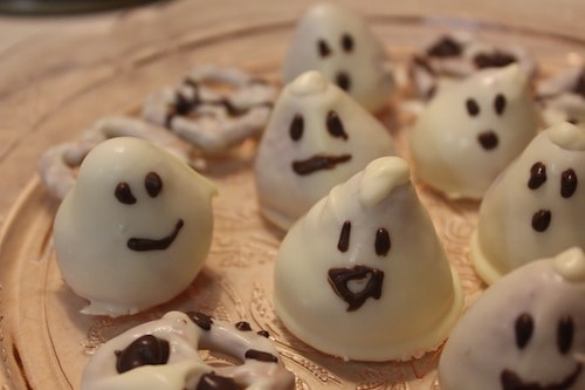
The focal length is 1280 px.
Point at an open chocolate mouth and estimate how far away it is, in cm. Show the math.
Location: (356, 278)
Edges: (329, 282), (380, 286)
Apparent size = √((380 − 329)² + (286 − 282)²) = 51 px
Real size ≈ 1.1 cm
Distance from the camera = focal length × real size ÷ apparent size = 1280 × 1.1 ÷ 51 = 27.6 cm
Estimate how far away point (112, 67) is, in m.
0.38
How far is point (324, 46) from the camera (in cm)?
34.2
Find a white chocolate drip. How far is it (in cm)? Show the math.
Location: (383, 179)
Edges: (359, 200), (404, 161)
Apparent size = √((404 − 359)² + (200 − 161)²) = 60 px
Real size ≈ 1.2 cm
Distance from the camera = focal length × real size ÷ apparent size = 1280 × 1.2 ÷ 60 = 25.6 cm
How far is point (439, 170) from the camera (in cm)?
32.7
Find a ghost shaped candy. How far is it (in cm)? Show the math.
Location: (367, 272)
Edges: (365, 169), (370, 358)
Apparent size = √((370 − 365)² + (358 − 169)²) = 189 px
Real size ≈ 4.1 cm
Distance from the camera = focal length × real size ÷ apparent size = 1280 × 4.1 ÷ 189 = 27.8 cm
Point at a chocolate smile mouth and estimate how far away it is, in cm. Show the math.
Location: (318, 163)
Edges: (293, 169), (350, 157)
Apparent size = √((350 − 293)² + (169 − 157)²) = 58 px
Real size ≈ 1.4 cm
Distance from the camera = focal length × real size ÷ apparent size = 1280 × 1.4 ÷ 58 = 30.9 cm
